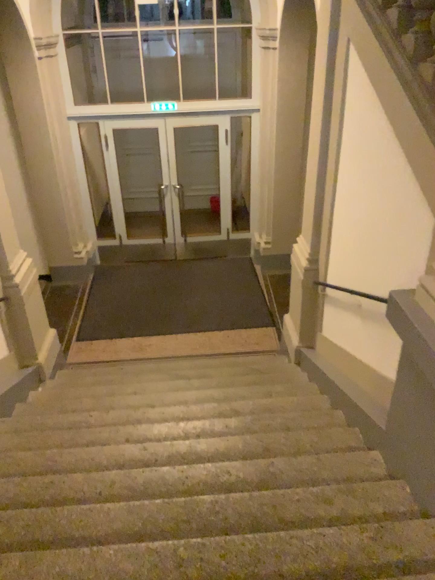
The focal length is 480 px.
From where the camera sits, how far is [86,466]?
114 inches

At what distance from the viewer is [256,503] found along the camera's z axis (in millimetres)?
2416

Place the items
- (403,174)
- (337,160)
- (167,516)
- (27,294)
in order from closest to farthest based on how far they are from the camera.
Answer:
(167,516)
(403,174)
(337,160)
(27,294)

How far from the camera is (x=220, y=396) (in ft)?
13.6

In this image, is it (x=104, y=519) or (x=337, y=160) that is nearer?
(x=104, y=519)

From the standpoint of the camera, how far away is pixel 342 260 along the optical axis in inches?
151

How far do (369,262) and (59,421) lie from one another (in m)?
2.55

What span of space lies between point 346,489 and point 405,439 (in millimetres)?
395

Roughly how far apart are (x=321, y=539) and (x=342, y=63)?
3.10 m

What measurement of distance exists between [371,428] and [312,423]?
0.51 meters

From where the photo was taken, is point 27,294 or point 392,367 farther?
point 27,294

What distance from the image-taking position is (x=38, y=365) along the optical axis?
15.6ft

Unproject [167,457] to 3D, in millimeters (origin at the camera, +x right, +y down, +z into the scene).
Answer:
(-301, 1071, 2980)

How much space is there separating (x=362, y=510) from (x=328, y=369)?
1973 mm

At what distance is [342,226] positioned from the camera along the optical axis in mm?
3783

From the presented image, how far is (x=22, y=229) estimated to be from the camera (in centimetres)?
496

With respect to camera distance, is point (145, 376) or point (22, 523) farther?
point (145, 376)

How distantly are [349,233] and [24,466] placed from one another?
8.93 ft

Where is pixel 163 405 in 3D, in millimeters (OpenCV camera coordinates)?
(-435, 992, 3943)

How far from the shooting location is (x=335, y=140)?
149 inches

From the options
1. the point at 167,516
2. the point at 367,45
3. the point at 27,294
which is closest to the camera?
the point at 167,516

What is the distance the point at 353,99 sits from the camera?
10.9 feet

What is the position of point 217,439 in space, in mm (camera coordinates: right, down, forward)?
(6, 1038, 3225)
